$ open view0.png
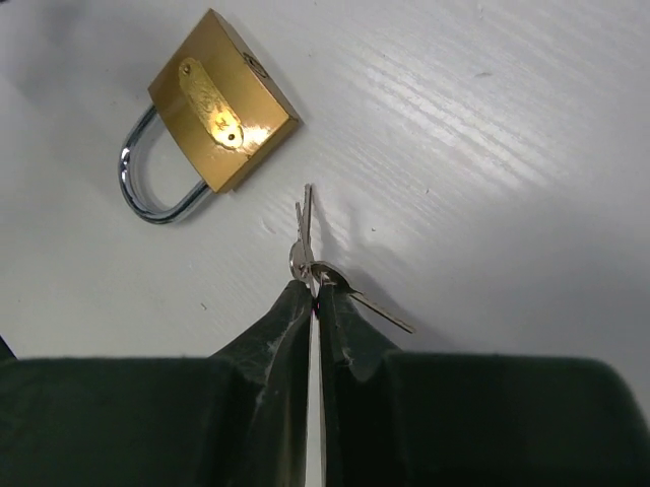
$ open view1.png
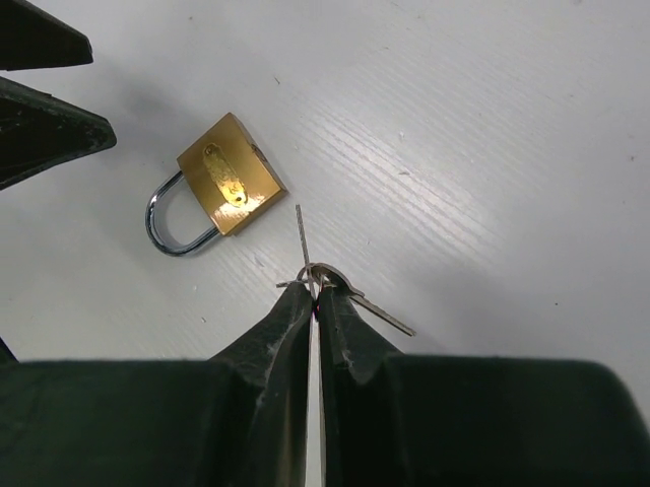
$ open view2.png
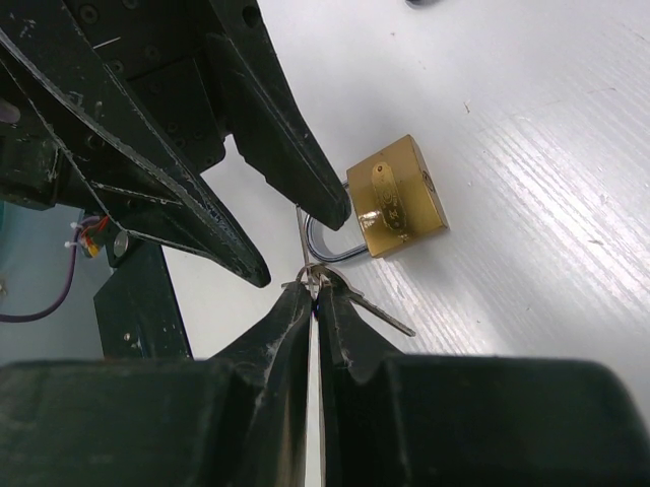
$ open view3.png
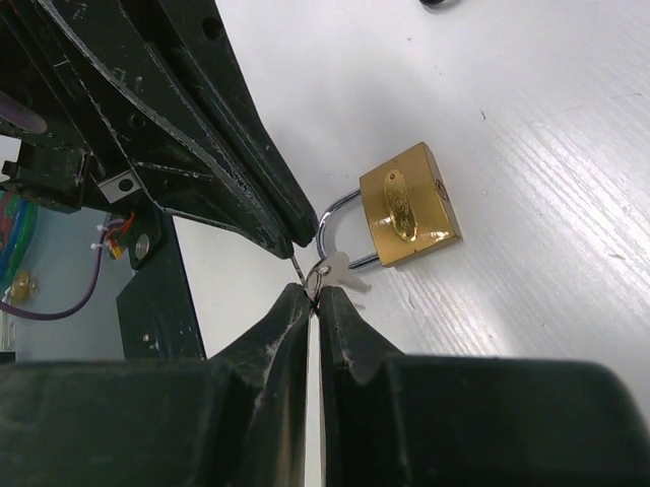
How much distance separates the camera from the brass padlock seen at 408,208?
24.2 centimeters.
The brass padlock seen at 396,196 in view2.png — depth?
24.8 centimeters.
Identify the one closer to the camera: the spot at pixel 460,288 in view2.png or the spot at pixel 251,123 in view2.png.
The spot at pixel 251,123 in view2.png.
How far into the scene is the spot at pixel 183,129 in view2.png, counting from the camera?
17.1 centimeters.
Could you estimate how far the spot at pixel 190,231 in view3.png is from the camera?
42.0 centimeters.
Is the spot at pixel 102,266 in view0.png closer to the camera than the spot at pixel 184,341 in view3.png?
Yes.
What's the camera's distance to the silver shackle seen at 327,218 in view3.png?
29.4 centimeters.
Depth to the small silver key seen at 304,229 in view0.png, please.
17.6 centimeters.
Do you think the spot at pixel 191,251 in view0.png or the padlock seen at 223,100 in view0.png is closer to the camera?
The padlock seen at 223,100 in view0.png.
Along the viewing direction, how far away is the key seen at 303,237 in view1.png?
25.5 centimeters.
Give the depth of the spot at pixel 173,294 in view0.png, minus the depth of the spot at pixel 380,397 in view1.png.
17.9 centimeters.
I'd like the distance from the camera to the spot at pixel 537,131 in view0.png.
13.9 centimeters.
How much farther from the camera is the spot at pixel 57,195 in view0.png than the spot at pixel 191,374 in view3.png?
21.2 centimeters.
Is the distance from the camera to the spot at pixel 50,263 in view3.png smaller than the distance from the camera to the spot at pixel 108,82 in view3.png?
No.
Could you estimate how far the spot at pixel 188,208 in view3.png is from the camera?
17.1 centimeters.
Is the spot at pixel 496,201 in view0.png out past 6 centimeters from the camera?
Yes.
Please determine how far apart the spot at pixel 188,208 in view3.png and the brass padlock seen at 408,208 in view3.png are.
13.1 centimeters.
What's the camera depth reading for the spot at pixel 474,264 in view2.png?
22.9 centimeters.
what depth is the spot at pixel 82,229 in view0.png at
23.7 centimeters.
